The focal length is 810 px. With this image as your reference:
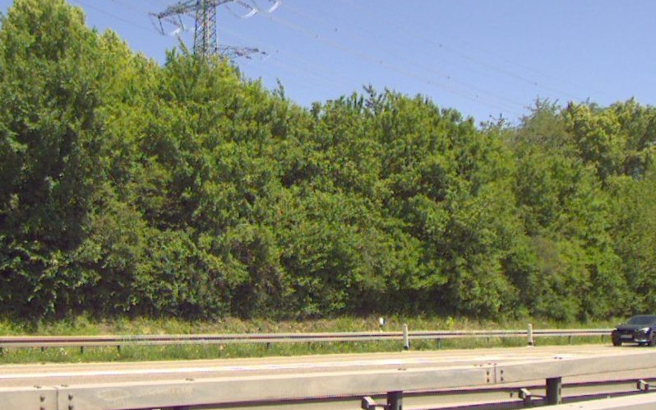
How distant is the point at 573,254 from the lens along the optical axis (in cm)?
5640

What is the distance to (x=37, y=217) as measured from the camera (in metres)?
26.5

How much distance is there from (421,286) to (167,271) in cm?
1850

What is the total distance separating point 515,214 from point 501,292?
233 inches

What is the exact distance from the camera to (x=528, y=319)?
1996 inches

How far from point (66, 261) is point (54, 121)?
504cm

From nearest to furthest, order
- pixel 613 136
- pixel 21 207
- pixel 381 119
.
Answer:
pixel 21 207 < pixel 381 119 < pixel 613 136

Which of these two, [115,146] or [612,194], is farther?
[612,194]

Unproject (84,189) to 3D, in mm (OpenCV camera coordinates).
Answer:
(-9235, -637, 29924)

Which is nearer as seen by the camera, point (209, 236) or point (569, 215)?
point (209, 236)

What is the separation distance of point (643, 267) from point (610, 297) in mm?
4550

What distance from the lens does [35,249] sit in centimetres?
2608

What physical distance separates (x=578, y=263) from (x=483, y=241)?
38.1 ft

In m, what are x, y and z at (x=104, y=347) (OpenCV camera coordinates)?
(-6.87, 4.20, 24.10)

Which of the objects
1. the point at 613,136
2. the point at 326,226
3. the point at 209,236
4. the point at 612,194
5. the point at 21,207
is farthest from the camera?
the point at 613,136

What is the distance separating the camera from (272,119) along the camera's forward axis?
39.1 metres

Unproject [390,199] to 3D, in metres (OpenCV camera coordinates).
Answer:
(3.10, -0.22, 43.67)

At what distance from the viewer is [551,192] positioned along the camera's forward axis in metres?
58.3

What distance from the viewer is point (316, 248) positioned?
120 feet

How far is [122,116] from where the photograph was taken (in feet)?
103

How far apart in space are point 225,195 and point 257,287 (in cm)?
406

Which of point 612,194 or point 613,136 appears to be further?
point 613,136

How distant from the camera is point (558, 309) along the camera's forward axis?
5490 centimetres
